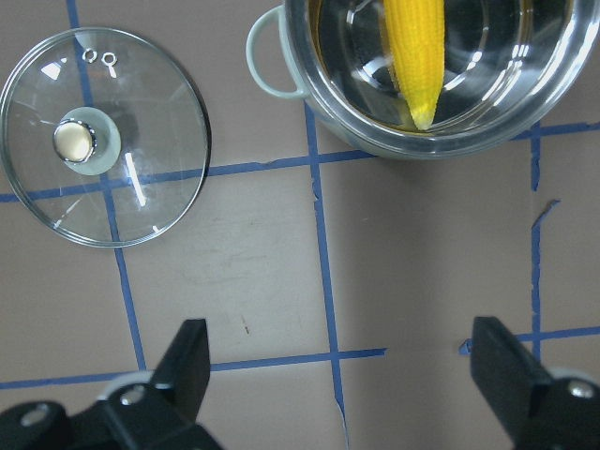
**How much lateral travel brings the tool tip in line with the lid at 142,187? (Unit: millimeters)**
Left 205mm.

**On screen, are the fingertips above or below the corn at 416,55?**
Below.

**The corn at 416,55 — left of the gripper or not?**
No.

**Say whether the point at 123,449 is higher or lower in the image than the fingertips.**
Lower.

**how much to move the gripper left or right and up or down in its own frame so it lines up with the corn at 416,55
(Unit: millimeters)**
Right 76mm, then up 134mm.

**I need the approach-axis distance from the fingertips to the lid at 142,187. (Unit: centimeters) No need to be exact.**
34cm.

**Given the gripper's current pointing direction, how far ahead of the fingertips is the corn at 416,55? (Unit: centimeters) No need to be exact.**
25cm.

